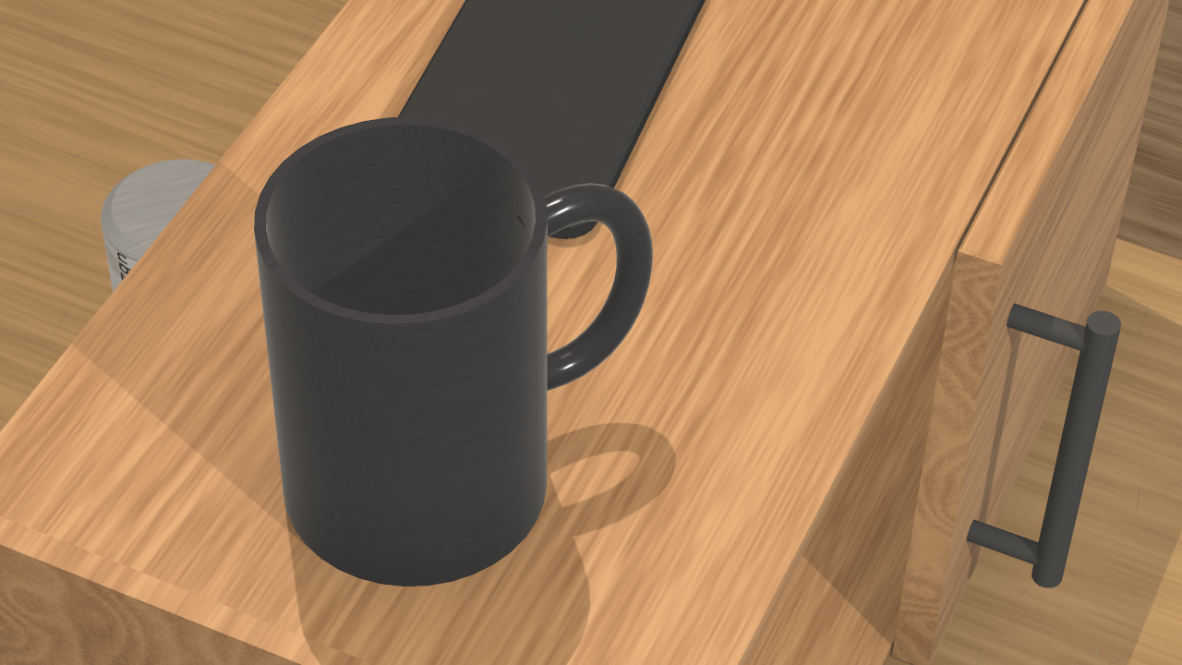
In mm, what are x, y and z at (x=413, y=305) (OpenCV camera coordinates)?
(-50, -8, 755)

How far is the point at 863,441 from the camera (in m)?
1.04

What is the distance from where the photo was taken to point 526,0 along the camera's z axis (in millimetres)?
888

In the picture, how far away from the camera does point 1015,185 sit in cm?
84.4

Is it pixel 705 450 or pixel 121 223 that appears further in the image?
pixel 121 223

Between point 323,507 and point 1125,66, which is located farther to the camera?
point 1125,66

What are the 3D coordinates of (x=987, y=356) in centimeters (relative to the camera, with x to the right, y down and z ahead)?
(12.6, 0.7, 85.7)

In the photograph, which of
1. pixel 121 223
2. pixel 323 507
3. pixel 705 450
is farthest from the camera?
pixel 121 223

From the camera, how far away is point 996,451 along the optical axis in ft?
3.14

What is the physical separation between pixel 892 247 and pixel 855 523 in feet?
0.70

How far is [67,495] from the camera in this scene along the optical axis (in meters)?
0.75

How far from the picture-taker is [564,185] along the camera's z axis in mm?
829

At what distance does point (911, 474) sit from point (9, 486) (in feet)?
1.30

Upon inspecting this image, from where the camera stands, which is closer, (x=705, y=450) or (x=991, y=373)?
(x=705, y=450)

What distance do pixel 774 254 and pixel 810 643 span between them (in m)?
0.21

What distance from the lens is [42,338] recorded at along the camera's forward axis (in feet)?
3.56

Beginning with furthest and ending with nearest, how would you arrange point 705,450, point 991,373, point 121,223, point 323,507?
point 121,223, point 991,373, point 705,450, point 323,507

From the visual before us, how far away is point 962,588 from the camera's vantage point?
99.3 centimetres

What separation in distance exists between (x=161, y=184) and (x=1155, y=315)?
41.3 centimetres

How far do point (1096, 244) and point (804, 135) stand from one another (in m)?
0.22

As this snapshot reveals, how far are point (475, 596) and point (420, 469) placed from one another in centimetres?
5.1

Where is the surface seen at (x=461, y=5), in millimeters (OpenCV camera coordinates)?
(-43, -109, 898)

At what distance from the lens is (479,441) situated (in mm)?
698
